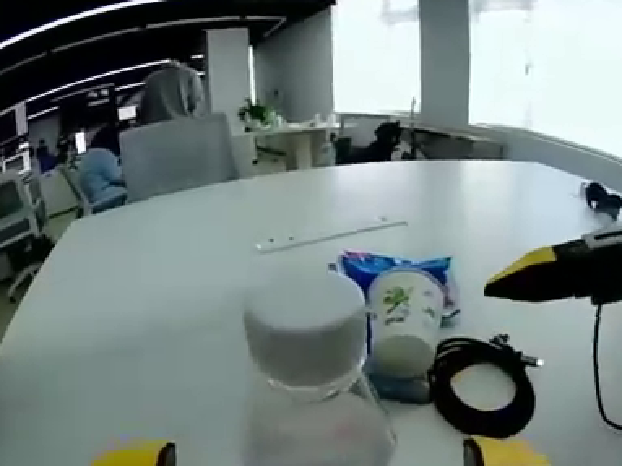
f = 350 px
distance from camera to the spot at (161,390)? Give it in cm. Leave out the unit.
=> 27.1
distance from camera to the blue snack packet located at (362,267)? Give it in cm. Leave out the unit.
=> 38.1
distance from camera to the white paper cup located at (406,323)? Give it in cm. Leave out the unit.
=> 25.4
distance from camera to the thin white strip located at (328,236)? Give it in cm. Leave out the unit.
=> 59.5
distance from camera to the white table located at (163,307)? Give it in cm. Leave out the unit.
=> 40.5
